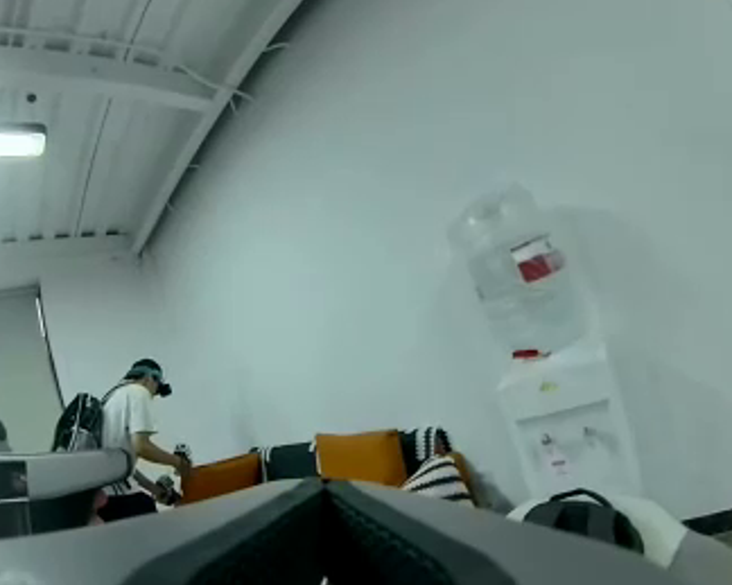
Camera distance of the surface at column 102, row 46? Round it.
122 cm, roughly.
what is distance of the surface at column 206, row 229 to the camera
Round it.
227 cm, roughly.
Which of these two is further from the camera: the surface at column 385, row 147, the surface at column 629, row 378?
It would be the surface at column 385, row 147.
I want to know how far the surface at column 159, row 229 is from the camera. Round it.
It's about 278 cm away.
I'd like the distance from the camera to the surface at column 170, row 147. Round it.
213 cm, roughly.
